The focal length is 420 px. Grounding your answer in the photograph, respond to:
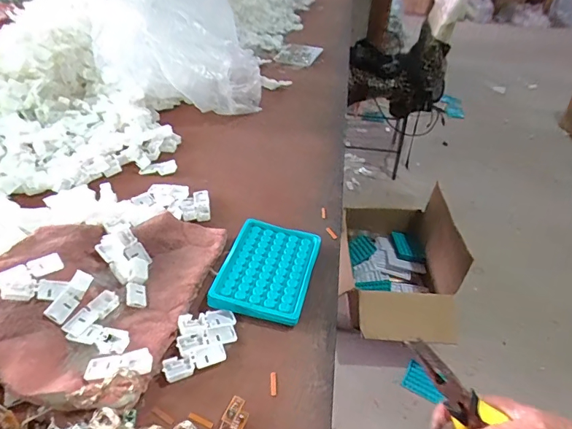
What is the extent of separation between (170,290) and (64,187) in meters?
0.269

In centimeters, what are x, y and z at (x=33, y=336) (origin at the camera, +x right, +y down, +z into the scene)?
(-22.7, 11.0, 38.1)

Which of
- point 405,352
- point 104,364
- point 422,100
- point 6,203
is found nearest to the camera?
point 104,364

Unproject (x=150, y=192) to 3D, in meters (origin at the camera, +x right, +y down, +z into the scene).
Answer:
(-0.191, -0.030, 0.600)

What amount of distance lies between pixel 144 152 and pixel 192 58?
0.181 m

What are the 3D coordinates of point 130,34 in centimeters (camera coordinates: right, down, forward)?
(-25.2, -29.2, 68.9)

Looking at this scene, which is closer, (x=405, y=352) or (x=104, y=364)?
(x=104, y=364)

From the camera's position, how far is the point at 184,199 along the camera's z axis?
589 mm

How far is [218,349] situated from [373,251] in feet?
3.691

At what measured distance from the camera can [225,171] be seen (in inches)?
25.21

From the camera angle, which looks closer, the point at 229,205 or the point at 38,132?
the point at 229,205

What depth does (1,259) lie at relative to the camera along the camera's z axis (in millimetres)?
424

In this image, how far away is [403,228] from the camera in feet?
4.802

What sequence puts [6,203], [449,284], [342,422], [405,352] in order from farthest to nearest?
[449,284], [405,352], [342,422], [6,203]

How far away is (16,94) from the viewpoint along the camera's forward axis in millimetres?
725

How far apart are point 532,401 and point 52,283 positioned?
4.485ft

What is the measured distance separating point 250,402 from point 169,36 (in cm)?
57.8

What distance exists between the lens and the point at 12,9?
128.5 cm

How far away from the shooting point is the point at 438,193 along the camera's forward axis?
1.369 m

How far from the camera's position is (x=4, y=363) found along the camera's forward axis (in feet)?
1.195

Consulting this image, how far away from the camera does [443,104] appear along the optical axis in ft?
7.571

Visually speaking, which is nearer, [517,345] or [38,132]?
[38,132]

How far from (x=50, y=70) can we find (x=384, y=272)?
108.1cm
